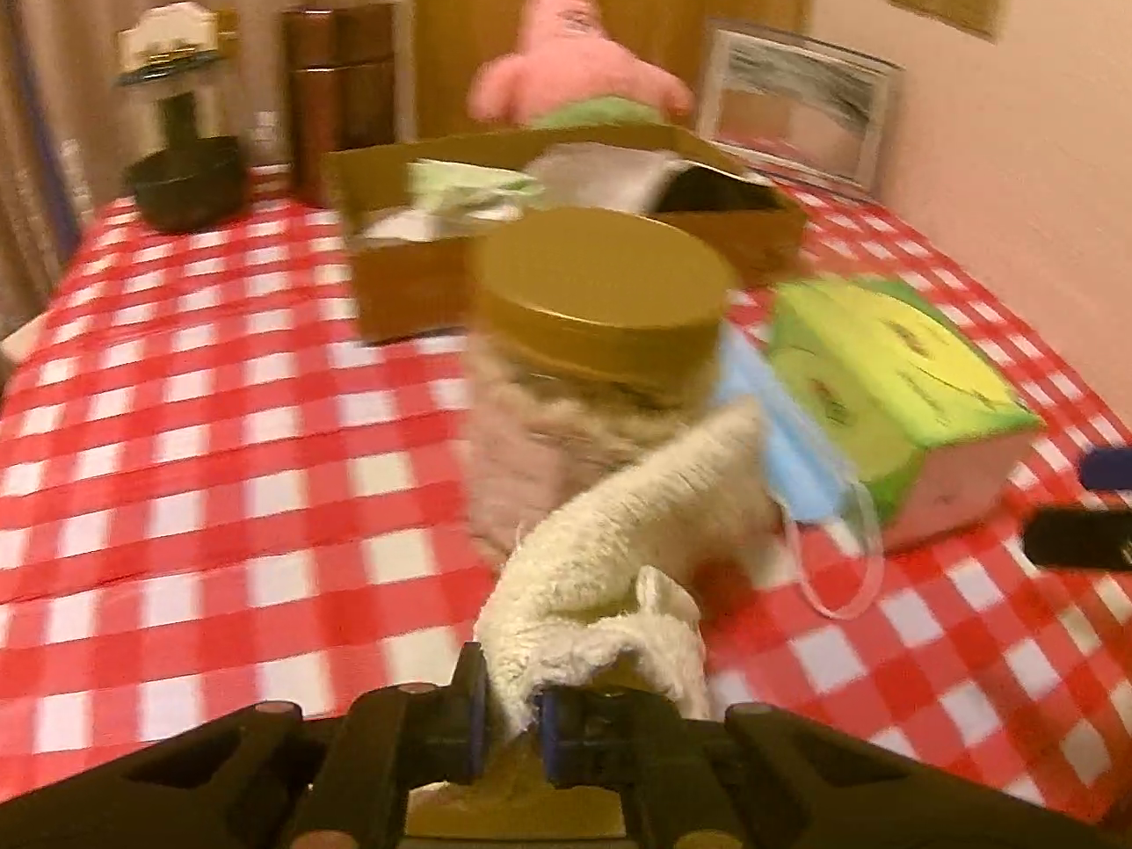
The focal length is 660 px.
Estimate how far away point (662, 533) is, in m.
0.189
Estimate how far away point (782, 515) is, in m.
0.305
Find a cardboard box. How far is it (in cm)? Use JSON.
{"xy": [409, 287], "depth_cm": 37.2}
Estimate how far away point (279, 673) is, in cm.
24.4
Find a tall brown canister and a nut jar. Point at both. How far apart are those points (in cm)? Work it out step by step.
Tall brown canister: at (341, 73), depth: about 45.4 cm
Nut jar: at (595, 311), depth: about 18.8 cm
Gap across the image: about 34.9 cm
Depth gap = 45.4 - 18.8 = 26.6 cm
Straight-line distance = sqrt(gap across the image^2 + depth gap^2) = sqrt(34.9^2 + 26.6^2) = 43.9 cm
